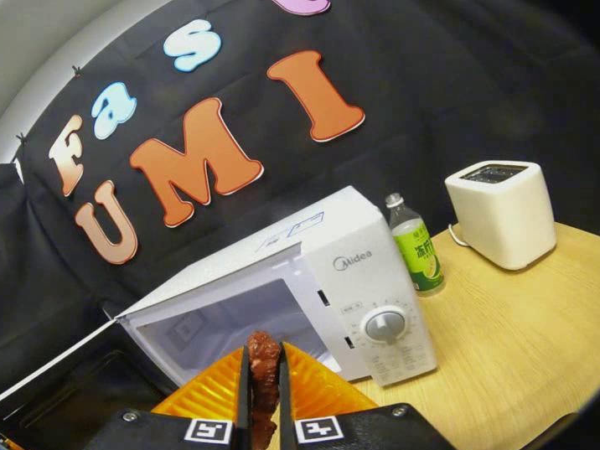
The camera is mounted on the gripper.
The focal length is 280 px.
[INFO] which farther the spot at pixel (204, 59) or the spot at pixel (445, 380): spot at pixel (204, 59)
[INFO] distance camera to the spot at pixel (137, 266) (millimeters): 734
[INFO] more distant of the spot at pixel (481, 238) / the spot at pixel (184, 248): spot at pixel (184, 248)
